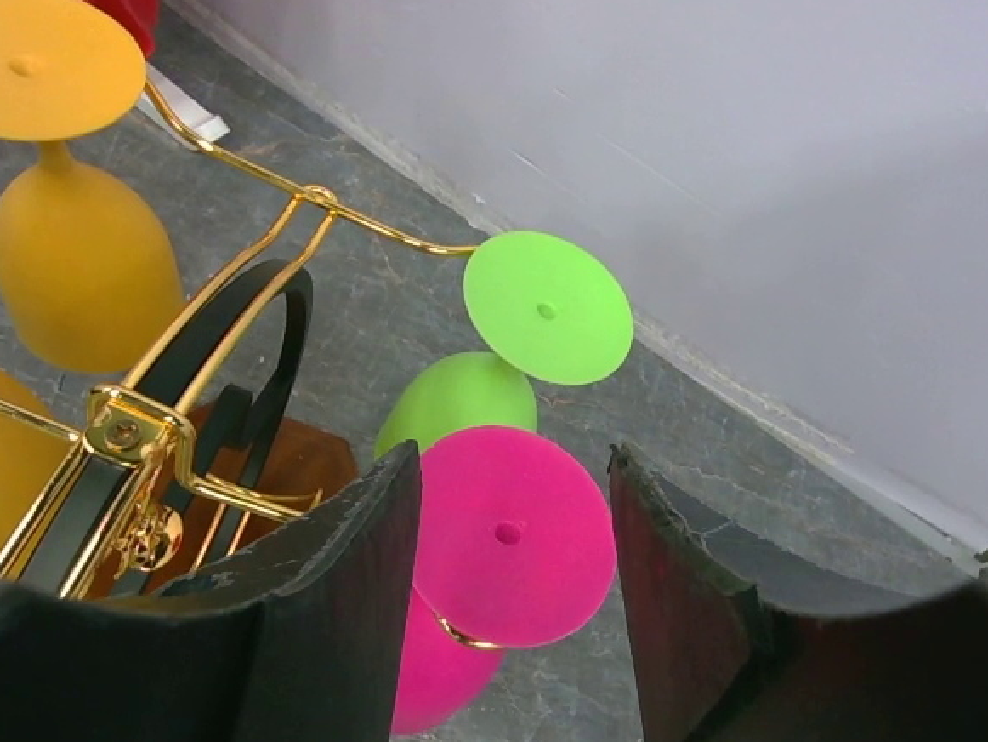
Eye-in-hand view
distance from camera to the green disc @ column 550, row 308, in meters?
Around 0.273 m
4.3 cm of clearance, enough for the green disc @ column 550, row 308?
Nope
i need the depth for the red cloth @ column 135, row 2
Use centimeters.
Around 44.9 cm
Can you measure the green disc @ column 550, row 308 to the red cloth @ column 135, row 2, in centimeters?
Around 40.0 cm
